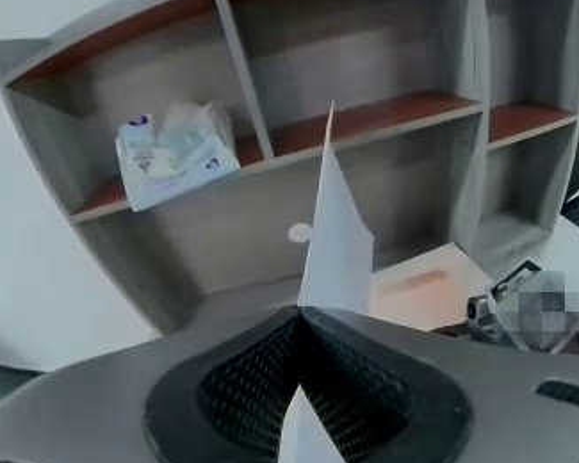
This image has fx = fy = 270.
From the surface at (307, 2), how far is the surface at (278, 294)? about 55.5 centimetres
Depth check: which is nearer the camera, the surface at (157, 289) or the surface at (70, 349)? the surface at (157, 289)
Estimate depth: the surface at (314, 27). about 32.3 centimetres
